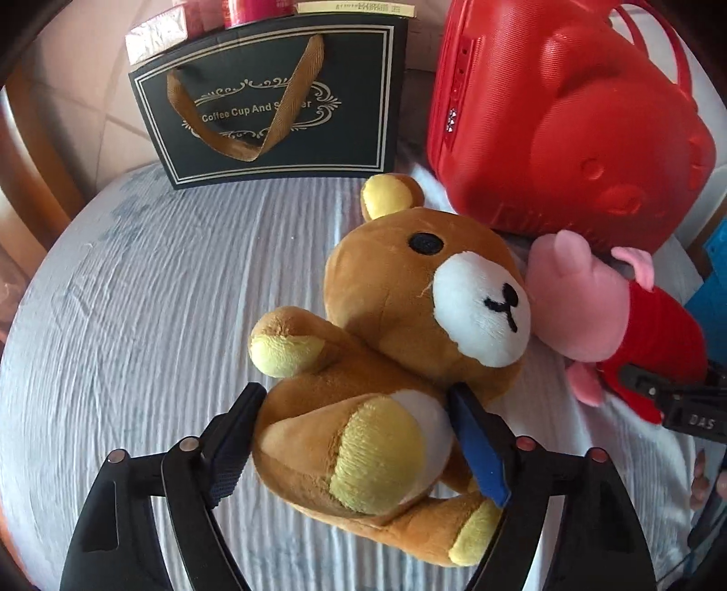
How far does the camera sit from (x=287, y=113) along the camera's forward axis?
0.609 feet

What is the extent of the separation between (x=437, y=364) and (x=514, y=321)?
0.035 meters

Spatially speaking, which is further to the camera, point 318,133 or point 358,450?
point 318,133

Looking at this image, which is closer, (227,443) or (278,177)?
(227,443)

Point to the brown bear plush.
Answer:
(409,346)

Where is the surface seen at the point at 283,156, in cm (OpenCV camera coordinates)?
(-7.8, -15.8, 25.0)

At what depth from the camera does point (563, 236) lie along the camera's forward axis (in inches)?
5.89

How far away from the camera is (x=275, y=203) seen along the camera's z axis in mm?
257

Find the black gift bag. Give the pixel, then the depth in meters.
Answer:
(273, 100), 0.193 meters

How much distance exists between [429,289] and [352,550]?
0.510ft

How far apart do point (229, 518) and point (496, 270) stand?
203 millimetres

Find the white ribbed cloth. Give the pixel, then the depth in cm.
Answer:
[159, 318], 19.3 cm

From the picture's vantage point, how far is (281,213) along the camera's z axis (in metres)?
0.249

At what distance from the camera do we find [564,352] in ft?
0.532

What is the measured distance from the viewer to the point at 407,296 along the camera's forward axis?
10.6cm

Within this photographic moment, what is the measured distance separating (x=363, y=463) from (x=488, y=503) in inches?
1.66

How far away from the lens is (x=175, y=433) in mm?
151

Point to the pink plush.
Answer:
(605, 314)

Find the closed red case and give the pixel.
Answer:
(568, 123)

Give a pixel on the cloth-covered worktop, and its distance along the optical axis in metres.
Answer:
[136,296], 0.204 metres

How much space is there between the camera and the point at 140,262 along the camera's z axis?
224mm

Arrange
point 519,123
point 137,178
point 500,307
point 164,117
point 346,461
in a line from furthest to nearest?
point 137,178 > point 164,117 > point 519,123 > point 500,307 > point 346,461

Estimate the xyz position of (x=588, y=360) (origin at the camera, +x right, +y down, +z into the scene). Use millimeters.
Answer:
(170, 38, 155)
